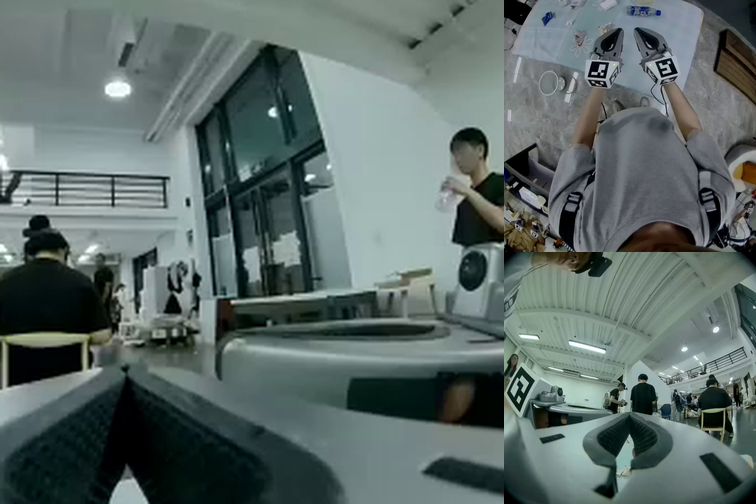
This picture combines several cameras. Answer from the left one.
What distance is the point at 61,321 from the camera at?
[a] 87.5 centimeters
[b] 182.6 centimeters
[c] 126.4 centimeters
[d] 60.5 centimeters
c
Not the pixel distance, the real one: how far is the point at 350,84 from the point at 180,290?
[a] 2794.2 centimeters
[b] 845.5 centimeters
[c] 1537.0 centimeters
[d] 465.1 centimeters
d
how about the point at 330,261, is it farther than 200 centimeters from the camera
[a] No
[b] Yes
b
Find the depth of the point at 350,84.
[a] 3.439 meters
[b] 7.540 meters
a
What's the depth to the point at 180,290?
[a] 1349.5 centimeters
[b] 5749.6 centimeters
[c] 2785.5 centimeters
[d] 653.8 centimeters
d
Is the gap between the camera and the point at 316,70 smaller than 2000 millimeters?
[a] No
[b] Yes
a
